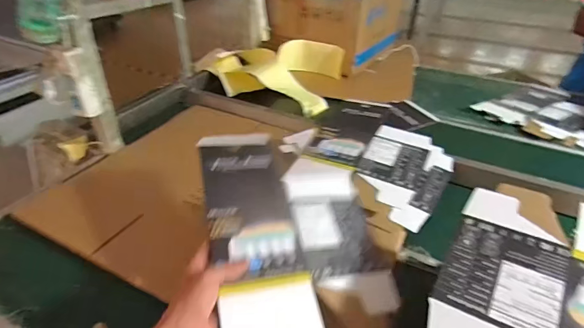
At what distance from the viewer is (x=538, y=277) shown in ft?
1.338

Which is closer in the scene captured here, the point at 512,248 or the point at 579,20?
the point at 512,248

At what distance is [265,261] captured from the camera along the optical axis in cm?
48.4

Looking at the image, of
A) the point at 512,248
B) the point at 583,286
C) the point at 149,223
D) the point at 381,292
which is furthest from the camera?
the point at 149,223

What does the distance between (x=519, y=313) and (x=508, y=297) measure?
18 mm

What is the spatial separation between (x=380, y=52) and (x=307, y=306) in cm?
111.9

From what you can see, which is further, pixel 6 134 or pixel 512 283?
pixel 6 134

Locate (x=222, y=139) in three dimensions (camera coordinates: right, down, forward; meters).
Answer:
(-0.115, -0.040, 0.616)

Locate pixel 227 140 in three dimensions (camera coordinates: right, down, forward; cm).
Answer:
(-10.6, -3.9, 61.8)

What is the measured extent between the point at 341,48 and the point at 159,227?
2.590ft

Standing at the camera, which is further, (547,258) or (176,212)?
(176,212)

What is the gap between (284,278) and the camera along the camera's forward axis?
0.476 m

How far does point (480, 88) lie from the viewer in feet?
3.945

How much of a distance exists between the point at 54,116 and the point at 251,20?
2.485 feet

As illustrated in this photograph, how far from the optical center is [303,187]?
22.46 inches

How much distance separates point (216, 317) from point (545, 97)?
1170mm

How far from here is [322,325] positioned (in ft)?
1.458

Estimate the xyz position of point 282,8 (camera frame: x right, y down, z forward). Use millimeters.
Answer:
(-29, -493, 1185)

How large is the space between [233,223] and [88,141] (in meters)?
0.536

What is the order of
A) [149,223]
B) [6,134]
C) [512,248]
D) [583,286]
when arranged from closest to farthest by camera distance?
1. [583,286]
2. [512,248]
3. [149,223]
4. [6,134]

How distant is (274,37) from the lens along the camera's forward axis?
3.990 feet

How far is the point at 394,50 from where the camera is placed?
4.549ft

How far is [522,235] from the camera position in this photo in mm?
444
